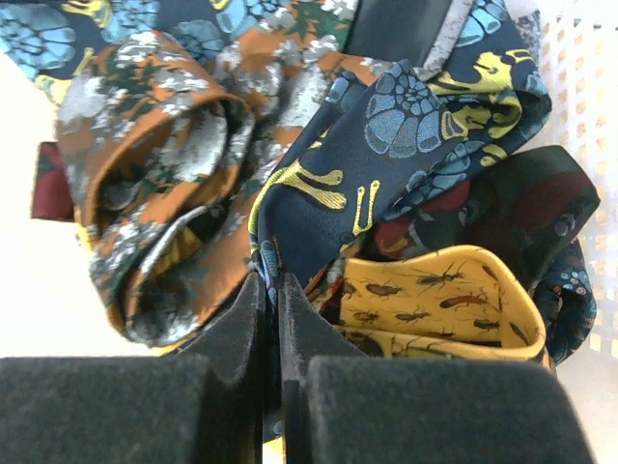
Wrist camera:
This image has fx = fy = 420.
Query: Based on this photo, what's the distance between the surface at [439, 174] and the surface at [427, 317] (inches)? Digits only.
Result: 2.5
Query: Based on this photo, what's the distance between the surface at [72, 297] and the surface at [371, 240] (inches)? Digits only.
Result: 8.1
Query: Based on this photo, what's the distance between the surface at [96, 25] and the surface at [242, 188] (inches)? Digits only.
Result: 4.8
